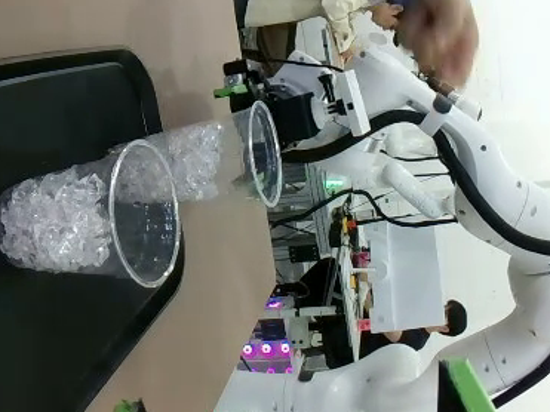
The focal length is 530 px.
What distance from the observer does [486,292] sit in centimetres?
429.1

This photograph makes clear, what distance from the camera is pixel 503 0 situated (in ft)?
11.769

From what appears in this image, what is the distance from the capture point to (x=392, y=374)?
0.876 m

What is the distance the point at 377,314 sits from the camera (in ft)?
8.527

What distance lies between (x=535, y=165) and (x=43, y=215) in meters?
4.222

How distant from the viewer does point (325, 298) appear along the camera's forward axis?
2.893 meters

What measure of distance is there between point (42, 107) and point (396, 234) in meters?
2.508

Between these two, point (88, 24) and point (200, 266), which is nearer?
point (88, 24)

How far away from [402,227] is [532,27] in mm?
2128

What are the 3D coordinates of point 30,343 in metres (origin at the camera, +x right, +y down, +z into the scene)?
(-0.181, 0.098, 0.356)

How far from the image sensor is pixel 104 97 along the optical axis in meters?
0.481

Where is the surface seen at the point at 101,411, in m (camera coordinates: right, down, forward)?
(-0.157, 0.181, 0.437)

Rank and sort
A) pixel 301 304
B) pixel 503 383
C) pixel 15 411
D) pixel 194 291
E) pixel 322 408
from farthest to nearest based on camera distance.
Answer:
pixel 301 304
pixel 322 408
pixel 503 383
pixel 194 291
pixel 15 411

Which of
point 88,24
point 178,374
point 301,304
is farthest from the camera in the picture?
point 301,304

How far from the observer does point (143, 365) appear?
51.9 centimetres

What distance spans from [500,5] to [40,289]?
4.050 m

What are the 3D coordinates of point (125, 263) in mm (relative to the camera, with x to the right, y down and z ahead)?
(-92, 34, 317)

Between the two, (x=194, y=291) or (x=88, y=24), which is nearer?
(x=88, y=24)

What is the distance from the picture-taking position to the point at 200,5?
2.450ft

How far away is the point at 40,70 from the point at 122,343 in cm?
25.5

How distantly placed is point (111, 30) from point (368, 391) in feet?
2.302

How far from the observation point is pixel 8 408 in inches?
12.68

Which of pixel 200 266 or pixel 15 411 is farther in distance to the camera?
pixel 200 266
